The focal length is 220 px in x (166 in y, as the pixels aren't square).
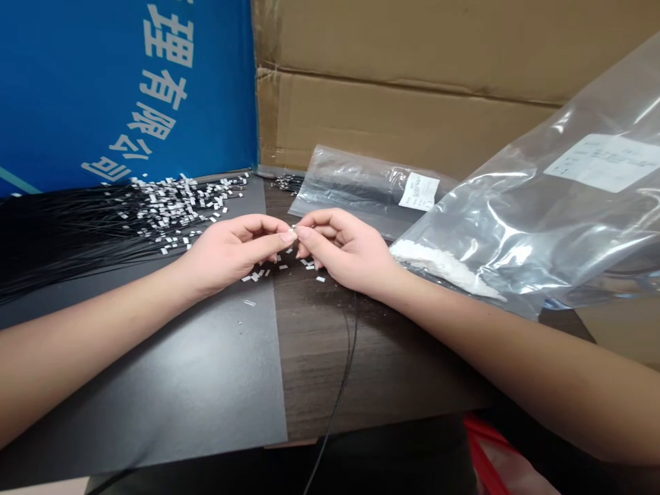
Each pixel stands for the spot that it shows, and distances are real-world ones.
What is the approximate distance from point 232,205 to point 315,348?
0.286 m

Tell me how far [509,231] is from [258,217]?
299mm

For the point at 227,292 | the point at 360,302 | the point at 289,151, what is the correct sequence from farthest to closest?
the point at 289,151 → the point at 360,302 → the point at 227,292

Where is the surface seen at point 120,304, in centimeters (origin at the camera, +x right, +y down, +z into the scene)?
(-17.1, 6.2, 15.4)

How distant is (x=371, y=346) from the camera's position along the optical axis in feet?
0.794

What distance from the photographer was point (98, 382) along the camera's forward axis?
0.168 m

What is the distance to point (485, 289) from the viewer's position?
1.004 feet

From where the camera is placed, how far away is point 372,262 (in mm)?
215

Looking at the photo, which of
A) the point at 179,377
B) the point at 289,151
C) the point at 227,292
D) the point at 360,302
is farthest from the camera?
the point at 289,151

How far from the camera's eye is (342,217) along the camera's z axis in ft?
0.709

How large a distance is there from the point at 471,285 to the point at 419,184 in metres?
0.204

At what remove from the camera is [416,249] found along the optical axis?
321 mm

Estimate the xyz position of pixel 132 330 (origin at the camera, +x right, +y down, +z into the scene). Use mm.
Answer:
(-165, 92, 159)

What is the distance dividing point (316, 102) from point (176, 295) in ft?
1.095

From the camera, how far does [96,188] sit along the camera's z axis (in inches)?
9.76

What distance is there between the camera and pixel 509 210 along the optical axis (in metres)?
0.305

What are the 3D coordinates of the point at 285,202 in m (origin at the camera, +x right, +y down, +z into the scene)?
(-0.076, -0.100, 0.360)

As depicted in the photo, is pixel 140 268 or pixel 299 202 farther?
pixel 299 202

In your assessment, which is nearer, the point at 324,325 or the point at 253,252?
the point at 253,252

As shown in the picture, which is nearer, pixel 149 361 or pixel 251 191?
pixel 149 361

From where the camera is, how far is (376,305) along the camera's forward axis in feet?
0.890

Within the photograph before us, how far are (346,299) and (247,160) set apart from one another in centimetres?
34.1

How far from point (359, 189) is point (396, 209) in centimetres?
7.1
